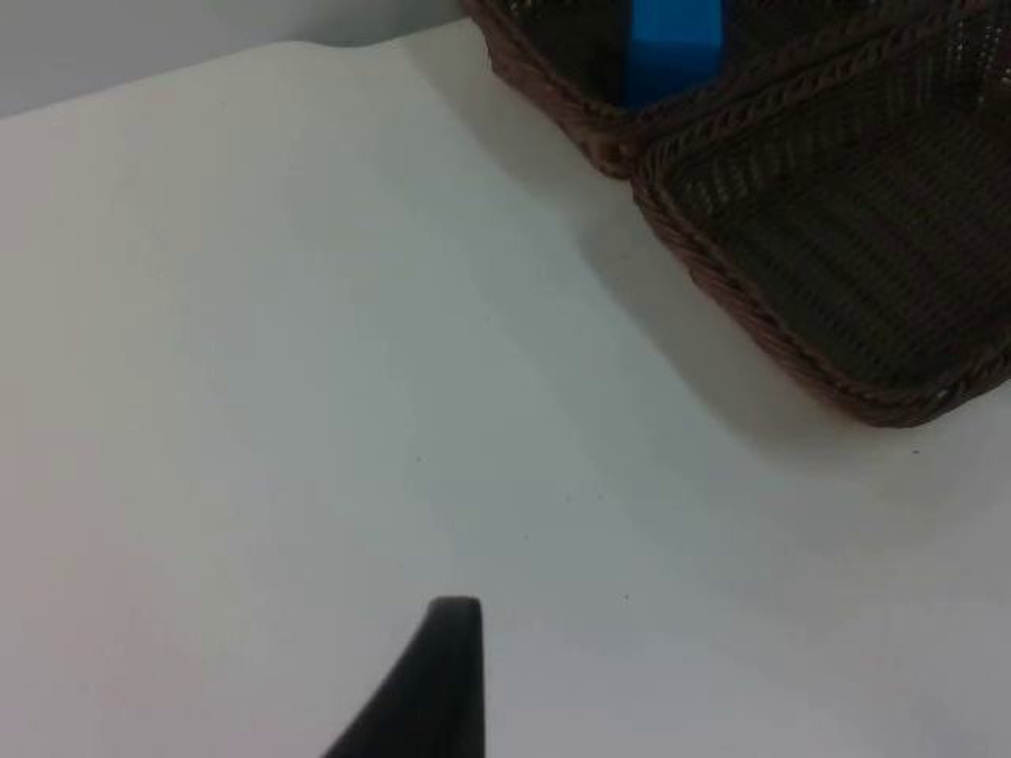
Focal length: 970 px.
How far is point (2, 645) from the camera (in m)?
0.419
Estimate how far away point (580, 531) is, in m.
0.445
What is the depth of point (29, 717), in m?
0.402
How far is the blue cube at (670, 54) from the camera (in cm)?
52.1
